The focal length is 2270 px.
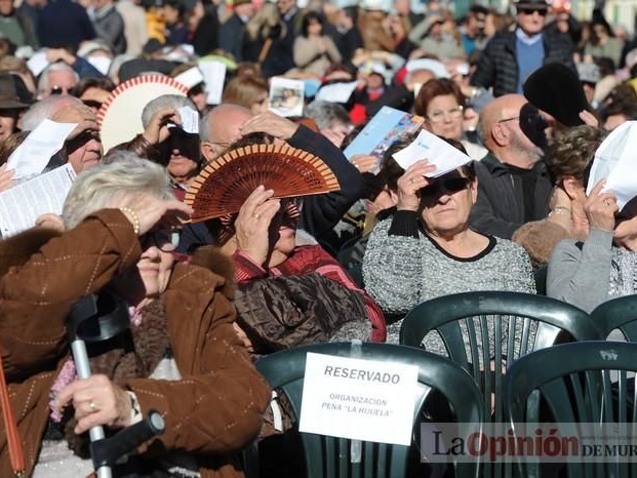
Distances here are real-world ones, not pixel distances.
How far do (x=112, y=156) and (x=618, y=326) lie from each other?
2.03 meters

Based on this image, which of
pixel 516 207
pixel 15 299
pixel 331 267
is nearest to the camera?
pixel 15 299

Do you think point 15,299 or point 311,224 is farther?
point 311,224

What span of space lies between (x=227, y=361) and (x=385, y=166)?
415cm

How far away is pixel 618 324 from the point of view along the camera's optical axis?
28.1 ft

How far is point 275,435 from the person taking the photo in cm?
803

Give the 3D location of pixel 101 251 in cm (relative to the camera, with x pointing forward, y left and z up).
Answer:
(583, 56, -3)

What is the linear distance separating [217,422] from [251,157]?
2467mm

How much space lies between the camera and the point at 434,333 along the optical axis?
920 cm

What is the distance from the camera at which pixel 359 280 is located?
405 inches

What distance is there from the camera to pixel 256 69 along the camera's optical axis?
21.8 metres

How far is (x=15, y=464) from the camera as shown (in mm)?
6042

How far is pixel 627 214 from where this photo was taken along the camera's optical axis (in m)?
9.40

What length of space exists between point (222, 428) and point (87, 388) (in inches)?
22.1

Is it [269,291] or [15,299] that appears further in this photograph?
[269,291]

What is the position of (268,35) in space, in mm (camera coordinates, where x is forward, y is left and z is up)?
(29817, 661, 2677)

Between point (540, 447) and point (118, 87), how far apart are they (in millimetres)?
5573

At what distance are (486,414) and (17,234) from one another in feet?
7.60

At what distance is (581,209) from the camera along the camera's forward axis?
10941mm

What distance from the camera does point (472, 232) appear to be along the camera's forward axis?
9932mm

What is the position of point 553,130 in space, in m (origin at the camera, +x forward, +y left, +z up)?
(14.43, -1.50, 0.69)

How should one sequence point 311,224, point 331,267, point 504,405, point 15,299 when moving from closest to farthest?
point 15,299, point 504,405, point 331,267, point 311,224

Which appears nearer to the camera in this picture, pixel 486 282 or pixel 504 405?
pixel 504 405
